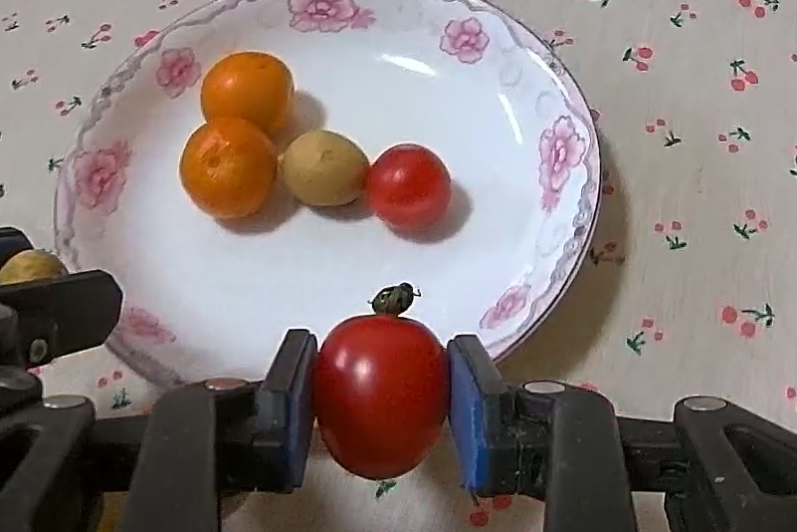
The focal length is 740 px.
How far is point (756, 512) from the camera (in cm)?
6.1
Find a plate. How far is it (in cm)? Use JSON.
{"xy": [528, 284], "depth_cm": 21.9}
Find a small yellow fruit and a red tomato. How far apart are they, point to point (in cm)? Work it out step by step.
Small yellow fruit: pixel (324, 166), depth ≈ 24.8 cm
Red tomato: pixel (381, 396), depth ≈ 12.9 cm
Gap across the image ≈ 4.7 cm
Depth gap = 24.8 - 12.9 = 11.9 cm
Straight-line distance = √(gap across the image² + depth gap²) = √(4.7² + 11.9²) = 12.8 cm
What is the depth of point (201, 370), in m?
0.22
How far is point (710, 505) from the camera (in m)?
0.07
